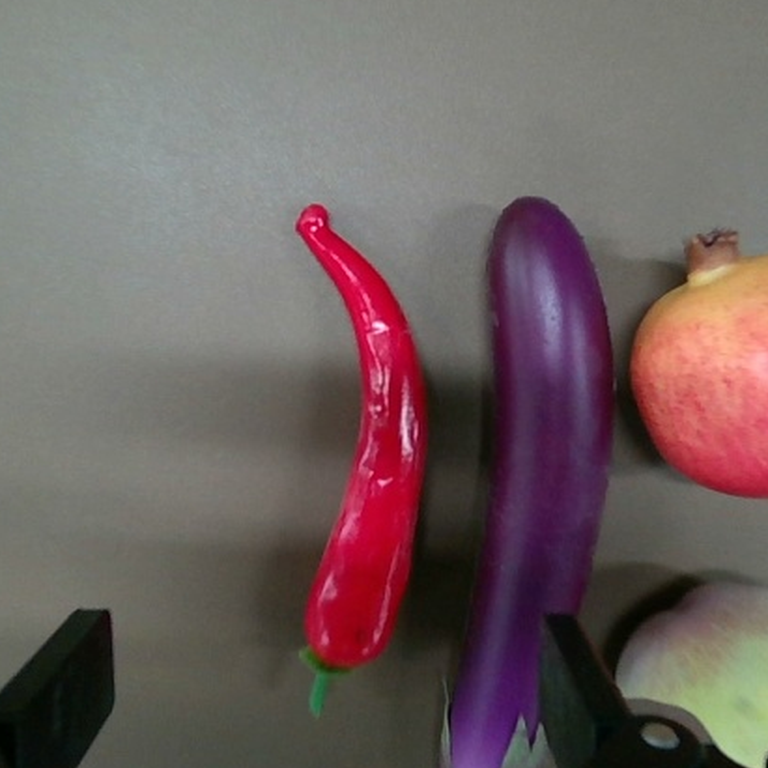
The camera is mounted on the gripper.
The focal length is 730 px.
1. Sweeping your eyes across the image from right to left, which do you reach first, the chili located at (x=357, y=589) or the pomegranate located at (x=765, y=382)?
The pomegranate
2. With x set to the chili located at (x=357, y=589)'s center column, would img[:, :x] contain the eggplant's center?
No
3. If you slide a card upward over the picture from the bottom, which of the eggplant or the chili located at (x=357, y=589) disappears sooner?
The chili
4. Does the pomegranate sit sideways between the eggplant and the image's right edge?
Yes
